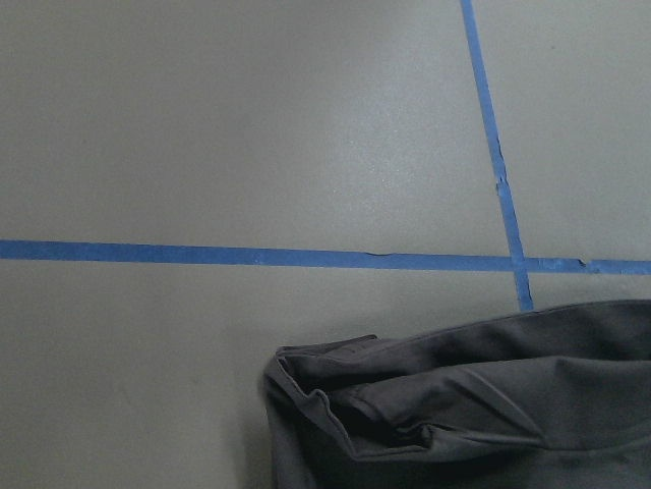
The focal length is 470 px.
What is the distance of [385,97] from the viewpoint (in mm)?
325

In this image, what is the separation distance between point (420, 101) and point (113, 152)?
20.3 cm

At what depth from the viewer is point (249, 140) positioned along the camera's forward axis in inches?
11.47

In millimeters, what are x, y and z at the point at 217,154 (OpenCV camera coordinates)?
(-65, -56, 284)

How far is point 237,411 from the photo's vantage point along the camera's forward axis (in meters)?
0.24

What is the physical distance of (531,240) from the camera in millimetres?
313

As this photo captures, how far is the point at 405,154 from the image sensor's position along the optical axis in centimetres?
31.2

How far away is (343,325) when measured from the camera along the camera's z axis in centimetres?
26.4

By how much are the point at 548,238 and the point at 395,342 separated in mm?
138

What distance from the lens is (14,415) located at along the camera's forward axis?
217mm

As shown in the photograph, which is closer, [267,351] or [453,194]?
[267,351]

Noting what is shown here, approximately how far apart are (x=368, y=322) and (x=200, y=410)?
0.328ft

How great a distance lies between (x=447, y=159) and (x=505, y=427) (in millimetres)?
170

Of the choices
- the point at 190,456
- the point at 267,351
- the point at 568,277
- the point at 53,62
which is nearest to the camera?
the point at 190,456

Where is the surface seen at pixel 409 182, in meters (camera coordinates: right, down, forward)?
(0.054, -0.042, 0.306)

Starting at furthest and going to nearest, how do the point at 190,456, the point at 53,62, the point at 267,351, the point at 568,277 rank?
the point at 568,277, the point at 53,62, the point at 267,351, the point at 190,456

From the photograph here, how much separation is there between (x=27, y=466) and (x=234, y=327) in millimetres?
110

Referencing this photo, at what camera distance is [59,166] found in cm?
26.1

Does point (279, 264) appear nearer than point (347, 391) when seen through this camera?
No

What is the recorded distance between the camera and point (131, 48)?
296 mm

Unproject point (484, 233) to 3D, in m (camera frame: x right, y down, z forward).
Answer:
(0.103, -0.009, 0.306)

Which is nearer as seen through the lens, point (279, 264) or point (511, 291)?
point (279, 264)
